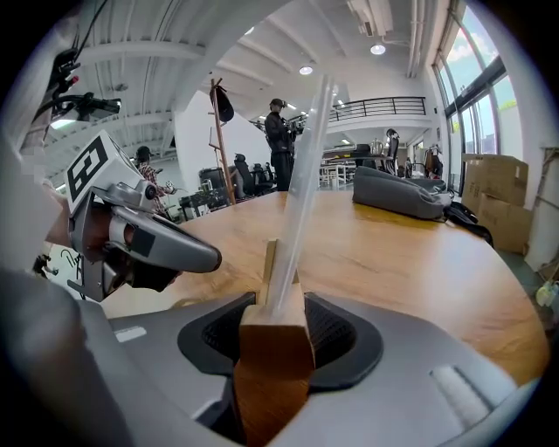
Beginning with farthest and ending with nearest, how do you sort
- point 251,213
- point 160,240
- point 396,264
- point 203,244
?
point 251,213, point 396,264, point 203,244, point 160,240

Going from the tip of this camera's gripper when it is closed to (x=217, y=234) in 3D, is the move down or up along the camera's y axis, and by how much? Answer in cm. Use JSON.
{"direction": "up", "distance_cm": 2.9}

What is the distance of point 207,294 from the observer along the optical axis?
14.8 centimetres

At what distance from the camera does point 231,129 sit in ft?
10.13

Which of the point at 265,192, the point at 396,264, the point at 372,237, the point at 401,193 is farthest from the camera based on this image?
the point at 265,192

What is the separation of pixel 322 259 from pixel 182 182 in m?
3.13

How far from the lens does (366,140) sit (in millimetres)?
4291

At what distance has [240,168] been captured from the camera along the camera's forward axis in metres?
2.38

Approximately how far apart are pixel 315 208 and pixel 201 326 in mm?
441

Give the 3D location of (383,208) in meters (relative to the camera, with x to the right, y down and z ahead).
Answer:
(0.315, -0.053, 0.336)

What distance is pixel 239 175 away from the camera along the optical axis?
2.42 metres

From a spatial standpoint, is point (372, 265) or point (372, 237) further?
point (372, 237)

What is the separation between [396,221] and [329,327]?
1.065ft

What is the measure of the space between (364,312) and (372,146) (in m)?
1.82

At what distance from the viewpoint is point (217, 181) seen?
269.0 centimetres

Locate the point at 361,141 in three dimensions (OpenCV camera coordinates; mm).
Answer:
(3406, -3510, 4442)

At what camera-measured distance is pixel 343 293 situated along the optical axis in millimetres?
126

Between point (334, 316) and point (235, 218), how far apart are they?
1.499ft

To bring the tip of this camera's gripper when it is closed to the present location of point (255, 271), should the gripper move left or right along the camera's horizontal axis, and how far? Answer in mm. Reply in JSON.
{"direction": "left", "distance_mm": 28}

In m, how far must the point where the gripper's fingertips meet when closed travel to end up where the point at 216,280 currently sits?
0.11

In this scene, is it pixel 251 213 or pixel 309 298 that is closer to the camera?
pixel 309 298

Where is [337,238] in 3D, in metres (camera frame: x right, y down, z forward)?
(0.109, 0.025, 0.236)

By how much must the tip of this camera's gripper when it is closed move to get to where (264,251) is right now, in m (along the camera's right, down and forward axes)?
(-0.020, -0.007, 0.124)

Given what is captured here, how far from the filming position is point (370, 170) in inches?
14.70

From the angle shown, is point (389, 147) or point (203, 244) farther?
point (389, 147)

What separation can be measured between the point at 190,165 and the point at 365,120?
20.401 ft

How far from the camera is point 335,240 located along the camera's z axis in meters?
0.23
